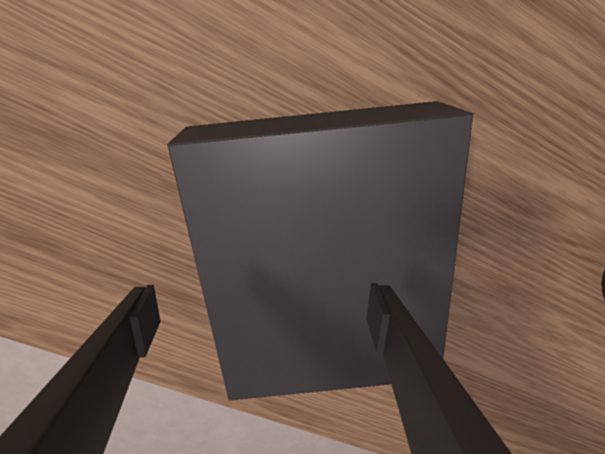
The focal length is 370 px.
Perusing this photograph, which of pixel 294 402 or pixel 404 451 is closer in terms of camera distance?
pixel 294 402

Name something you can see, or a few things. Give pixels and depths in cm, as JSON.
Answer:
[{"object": "box", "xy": [320, 236], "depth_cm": 17.2}]

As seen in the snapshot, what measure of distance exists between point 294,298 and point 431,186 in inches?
3.29

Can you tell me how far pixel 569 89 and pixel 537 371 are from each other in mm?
198

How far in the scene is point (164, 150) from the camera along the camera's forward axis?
0.188 metres

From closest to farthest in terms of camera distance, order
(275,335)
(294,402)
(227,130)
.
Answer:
(227,130), (275,335), (294,402)

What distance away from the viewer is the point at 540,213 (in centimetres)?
21.9

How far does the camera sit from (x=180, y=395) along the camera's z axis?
3.800 feet

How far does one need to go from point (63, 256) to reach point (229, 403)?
0.153 meters

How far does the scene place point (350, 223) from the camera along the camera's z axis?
0.170 m

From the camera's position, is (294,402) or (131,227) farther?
(294,402)

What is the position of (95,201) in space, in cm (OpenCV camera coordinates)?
(-11.1, -1.4, 19.7)

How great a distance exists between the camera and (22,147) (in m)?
0.182

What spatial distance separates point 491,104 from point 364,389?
0.671 ft

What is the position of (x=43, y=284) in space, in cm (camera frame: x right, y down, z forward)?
(-15.4, 3.4, 21.7)

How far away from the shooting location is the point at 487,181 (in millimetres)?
208

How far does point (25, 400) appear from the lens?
1125mm

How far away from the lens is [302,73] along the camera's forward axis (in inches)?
6.96
